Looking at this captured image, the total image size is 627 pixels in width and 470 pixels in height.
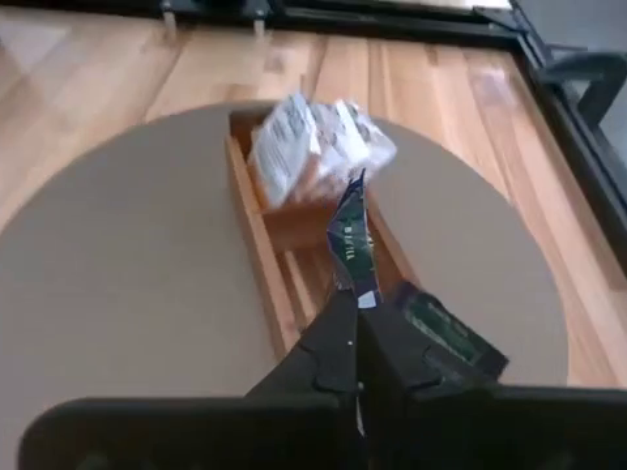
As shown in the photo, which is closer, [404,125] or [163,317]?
[163,317]

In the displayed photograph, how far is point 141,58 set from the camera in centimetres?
45.8

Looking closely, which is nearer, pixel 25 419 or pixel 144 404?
pixel 144 404

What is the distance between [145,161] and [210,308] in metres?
0.15

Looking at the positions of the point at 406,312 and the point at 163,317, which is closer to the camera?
the point at 406,312

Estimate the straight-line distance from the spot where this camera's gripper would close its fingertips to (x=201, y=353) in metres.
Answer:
0.16

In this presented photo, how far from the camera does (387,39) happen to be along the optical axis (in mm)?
528

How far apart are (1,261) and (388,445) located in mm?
295

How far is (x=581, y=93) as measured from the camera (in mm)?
452

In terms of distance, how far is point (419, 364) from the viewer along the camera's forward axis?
0.07 metres

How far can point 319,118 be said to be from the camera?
0.27 meters

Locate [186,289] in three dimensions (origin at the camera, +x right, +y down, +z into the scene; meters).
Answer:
(-0.081, 0.034, 0.269)

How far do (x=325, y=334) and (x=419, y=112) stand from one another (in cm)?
38.6

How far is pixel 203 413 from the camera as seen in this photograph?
35 millimetres

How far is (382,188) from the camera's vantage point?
1.124 ft

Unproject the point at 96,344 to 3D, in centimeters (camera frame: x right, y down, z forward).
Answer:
(-12.4, 6.2, 24.0)

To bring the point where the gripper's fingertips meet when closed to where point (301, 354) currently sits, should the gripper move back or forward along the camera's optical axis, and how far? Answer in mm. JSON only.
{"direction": "back", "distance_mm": 38}

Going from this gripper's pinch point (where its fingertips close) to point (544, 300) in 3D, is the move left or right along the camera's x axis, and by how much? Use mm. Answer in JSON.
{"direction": "right", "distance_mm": 144}

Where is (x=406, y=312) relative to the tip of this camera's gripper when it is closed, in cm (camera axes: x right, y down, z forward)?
(3.2, 1.6, 8.5)

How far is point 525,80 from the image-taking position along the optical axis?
48.0 cm

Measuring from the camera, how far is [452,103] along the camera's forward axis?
0.44 metres

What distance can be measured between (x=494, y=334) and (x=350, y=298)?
0.20 meters

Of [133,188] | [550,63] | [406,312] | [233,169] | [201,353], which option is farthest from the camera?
[550,63]

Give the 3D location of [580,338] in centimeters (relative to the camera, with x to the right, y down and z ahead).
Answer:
(16.9, 6.6, 26.5)

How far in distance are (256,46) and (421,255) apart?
13.15 inches

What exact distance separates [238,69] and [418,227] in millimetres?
271

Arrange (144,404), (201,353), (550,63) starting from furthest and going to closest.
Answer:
(550,63)
(201,353)
(144,404)
